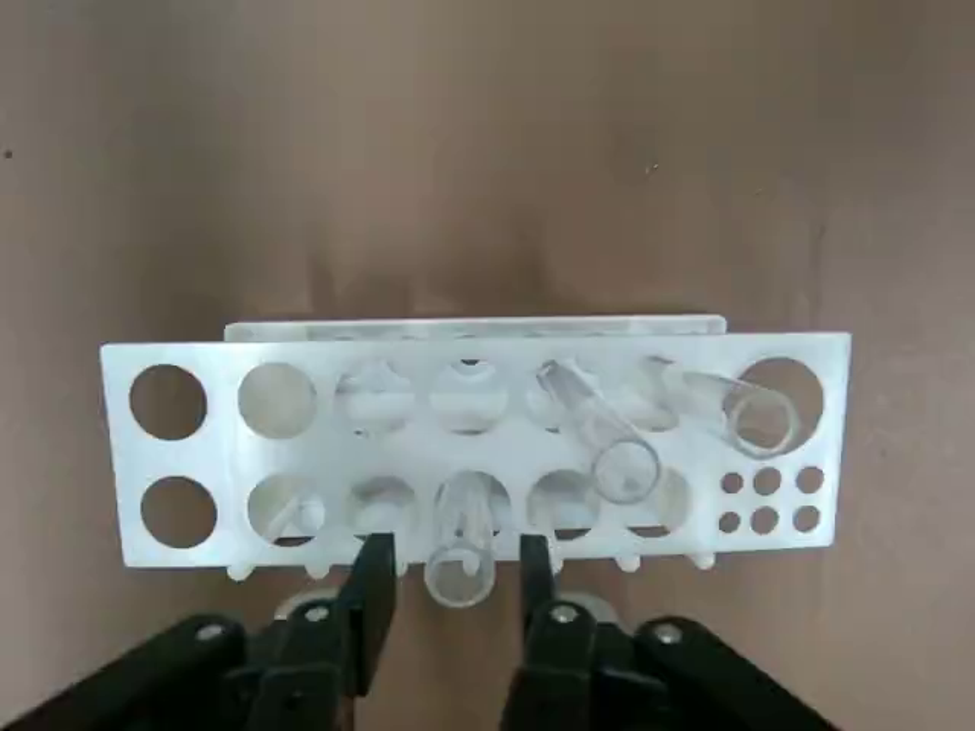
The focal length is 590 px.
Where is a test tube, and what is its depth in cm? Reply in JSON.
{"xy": [459, 571], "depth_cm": 14.1}
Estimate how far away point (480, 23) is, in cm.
24.4
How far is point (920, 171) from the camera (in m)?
0.26
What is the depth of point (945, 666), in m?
0.30
